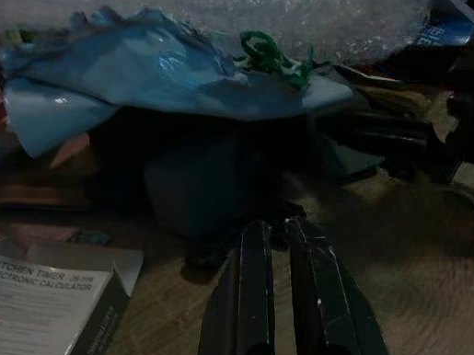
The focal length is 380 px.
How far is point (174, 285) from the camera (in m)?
0.219
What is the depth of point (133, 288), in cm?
21.6
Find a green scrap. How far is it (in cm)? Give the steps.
Pixel: (264, 58)
Edges: (244, 49), (312, 70)
Size in pixels = sqrt((312 - 244)**2 + (70 - 49)**2) = 71 px
Real size ~ 4.0 cm
Depth = focal length * real size / size in pixels = 380 * 4.0 / 71 = 21.4 cm
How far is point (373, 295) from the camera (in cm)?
19.9
